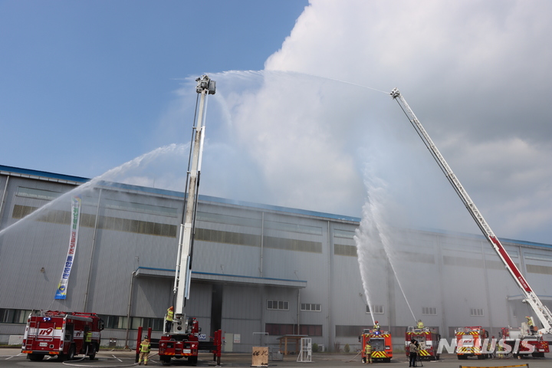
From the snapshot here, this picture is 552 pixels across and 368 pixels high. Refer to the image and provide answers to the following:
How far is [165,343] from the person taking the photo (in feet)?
69.4

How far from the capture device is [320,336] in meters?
44.1

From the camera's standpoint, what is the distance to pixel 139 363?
22234mm

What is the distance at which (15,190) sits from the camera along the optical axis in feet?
116

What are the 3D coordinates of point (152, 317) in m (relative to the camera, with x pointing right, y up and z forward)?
(-11.33, -12.32, 37.91)

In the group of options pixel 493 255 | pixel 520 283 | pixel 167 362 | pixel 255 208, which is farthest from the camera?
pixel 493 255

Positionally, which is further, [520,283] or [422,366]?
[520,283]

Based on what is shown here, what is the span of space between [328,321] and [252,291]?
934 cm

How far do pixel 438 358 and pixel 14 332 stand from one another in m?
34.5

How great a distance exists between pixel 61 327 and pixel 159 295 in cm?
1619

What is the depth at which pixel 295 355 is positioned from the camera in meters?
38.2

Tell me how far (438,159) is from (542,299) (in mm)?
28081

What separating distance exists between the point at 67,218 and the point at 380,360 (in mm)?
28270

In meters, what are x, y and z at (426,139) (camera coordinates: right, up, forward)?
(14.41, 4.29, 39.38)

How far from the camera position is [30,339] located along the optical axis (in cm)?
2212

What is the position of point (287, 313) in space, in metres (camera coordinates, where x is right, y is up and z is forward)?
(1.17, -13.55, 43.16)

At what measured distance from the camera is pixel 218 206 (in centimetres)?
4141

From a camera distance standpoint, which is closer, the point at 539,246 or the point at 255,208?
the point at 255,208

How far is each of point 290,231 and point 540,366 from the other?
25815 millimetres

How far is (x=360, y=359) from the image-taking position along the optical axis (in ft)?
107

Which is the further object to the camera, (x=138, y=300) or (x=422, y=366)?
(x=138, y=300)

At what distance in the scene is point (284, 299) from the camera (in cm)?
4334

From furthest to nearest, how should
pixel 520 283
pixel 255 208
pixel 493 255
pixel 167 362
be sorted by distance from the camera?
pixel 493 255 > pixel 255 208 > pixel 520 283 > pixel 167 362
